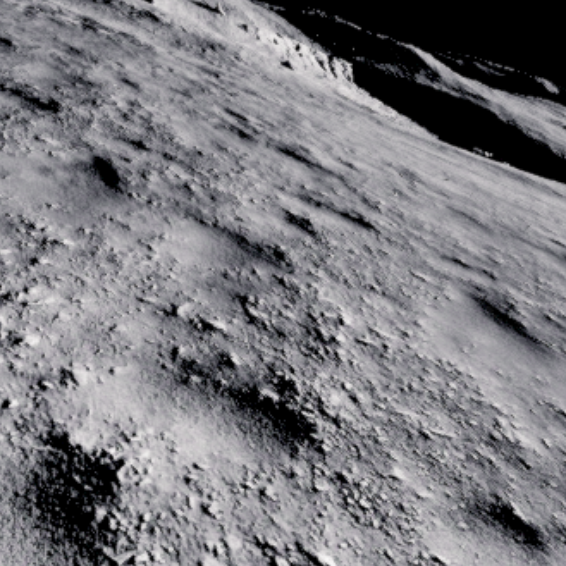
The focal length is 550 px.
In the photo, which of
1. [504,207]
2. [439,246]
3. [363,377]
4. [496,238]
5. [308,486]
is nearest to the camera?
[308,486]

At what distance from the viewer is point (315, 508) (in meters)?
2.55

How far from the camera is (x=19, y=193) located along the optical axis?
476cm

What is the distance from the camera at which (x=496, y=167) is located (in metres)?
49.6

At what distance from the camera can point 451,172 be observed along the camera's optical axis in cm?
1427

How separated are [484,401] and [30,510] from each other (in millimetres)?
2740

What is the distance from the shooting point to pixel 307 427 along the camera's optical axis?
3.05m

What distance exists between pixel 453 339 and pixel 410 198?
190 inches

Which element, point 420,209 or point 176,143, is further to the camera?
point 420,209

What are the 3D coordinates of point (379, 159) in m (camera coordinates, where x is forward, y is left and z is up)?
(11.52, -2.10, 2.68)

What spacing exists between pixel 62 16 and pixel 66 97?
390 inches

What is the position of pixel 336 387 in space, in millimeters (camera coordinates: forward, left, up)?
(3446, -350, -641)

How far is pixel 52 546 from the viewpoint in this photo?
2.13 meters

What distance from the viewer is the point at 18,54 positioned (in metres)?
9.41

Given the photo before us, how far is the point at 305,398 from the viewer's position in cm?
328

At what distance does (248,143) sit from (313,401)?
6.29 m

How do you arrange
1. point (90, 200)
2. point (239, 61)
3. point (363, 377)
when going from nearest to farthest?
point (363, 377) → point (90, 200) → point (239, 61)

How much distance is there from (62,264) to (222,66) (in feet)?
177

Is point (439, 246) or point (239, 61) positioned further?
point (239, 61)

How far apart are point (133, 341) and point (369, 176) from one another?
22.6ft

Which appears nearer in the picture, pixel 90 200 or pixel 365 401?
pixel 365 401

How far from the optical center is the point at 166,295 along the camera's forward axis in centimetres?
393

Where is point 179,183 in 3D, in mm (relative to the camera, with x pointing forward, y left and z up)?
(6090, 1050, 1080)
